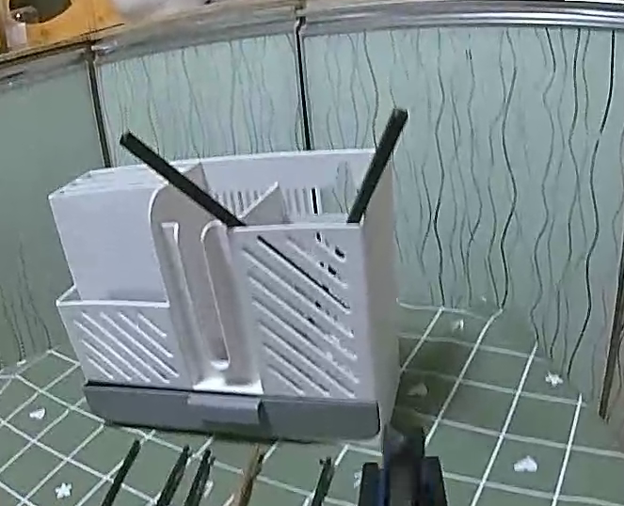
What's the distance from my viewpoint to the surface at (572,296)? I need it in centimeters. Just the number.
70.8

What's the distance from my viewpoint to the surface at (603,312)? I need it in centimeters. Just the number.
69.1

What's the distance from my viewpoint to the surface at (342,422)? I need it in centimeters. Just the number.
37.2

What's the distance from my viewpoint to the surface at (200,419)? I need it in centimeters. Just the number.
39.8

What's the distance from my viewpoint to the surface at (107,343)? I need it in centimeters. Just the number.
40.5

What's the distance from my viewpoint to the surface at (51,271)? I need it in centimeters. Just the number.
98.2

